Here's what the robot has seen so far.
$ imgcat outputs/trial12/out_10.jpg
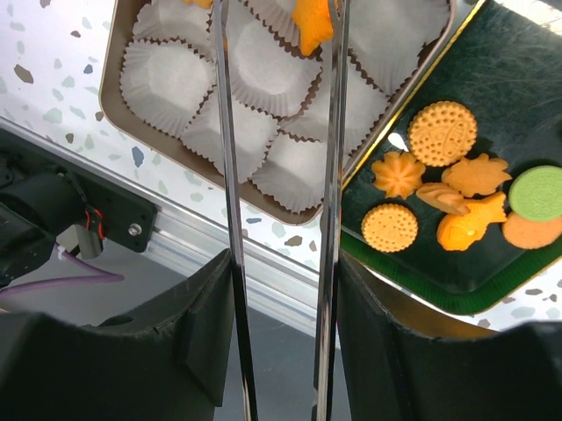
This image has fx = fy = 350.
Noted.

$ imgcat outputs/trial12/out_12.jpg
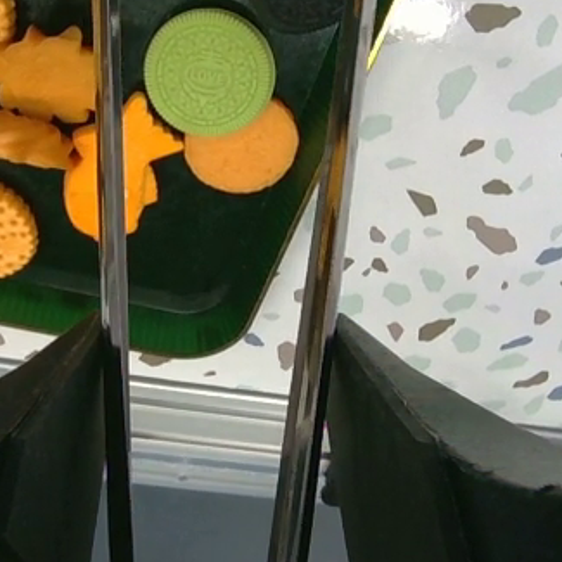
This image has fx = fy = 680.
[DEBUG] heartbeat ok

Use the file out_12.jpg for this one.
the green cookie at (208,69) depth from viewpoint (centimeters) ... 23.3
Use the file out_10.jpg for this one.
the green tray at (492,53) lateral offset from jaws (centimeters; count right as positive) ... +13.9
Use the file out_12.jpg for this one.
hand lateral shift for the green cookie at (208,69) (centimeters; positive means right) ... -0.4
